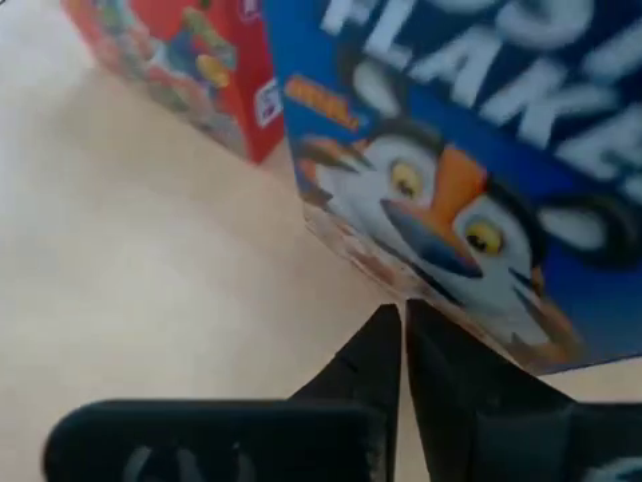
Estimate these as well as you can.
<question>Which is at a greater distance from the camera, point x=123, y=147 or point x=376, y=134?</question>
<answer>point x=123, y=147</answer>
<question>Which is at a greater distance from the camera, point x=225, y=297 or point x=72, y=95?</question>
<answer>point x=72, y=95</answer>
<question>Which is at a greater distance from the camera, point x=155, y=81 or point x=300, y=356?</question>
<answer>point x=155, y=81</answer>
<question>Measure point x=300, y=356 to point x=522, y=405, straight line. I need it in cm.</question>
<answer>7.1</answer>
<question>Find the depth of point x=522, y=405. I need it in cm.</question>
<answer>5.6</answer>
<question>How far is it from point x=72, y=95 over to point x=225, y=297? I need it in cm.</question>
<answer>9.0</answer>
<question>I want to know how far point x=376, y=134 is from point x=155, y=81. I need it in cm.</question>
<answer>9.8</answer>
